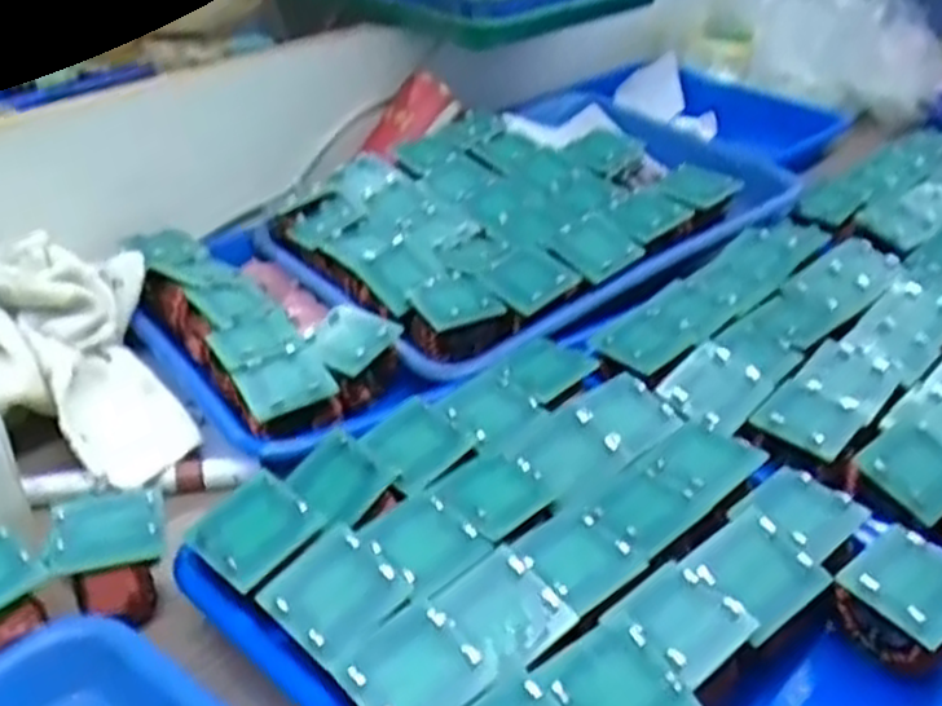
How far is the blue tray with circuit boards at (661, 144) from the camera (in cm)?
72.1
